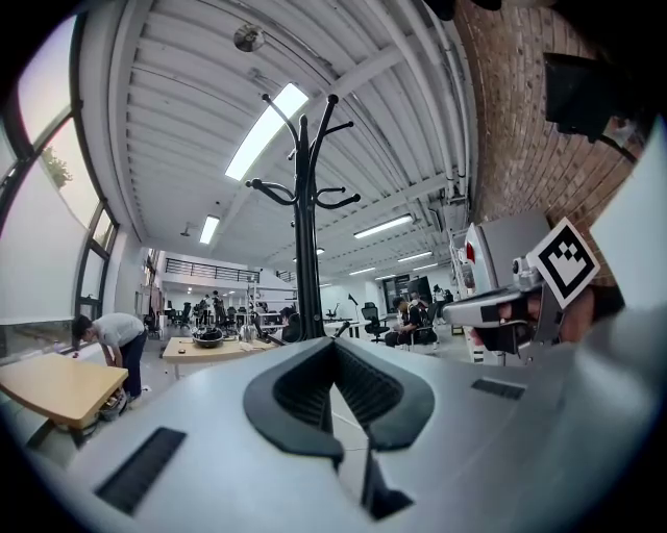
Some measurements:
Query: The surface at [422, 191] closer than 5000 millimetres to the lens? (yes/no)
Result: Yes
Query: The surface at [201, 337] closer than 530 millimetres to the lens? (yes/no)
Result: No
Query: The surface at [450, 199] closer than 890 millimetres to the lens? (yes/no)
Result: No
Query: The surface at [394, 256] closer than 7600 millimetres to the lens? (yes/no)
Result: Yes
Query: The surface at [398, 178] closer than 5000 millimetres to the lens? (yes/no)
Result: Yes
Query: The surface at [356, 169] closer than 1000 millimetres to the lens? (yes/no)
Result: No
